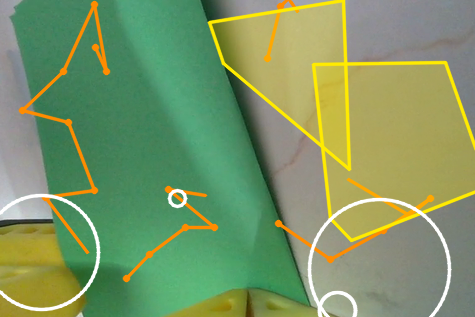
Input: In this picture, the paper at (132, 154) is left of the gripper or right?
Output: left
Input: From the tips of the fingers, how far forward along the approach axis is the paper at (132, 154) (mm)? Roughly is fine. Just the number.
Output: 22
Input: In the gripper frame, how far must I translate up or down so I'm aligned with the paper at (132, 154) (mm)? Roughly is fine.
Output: up: 37
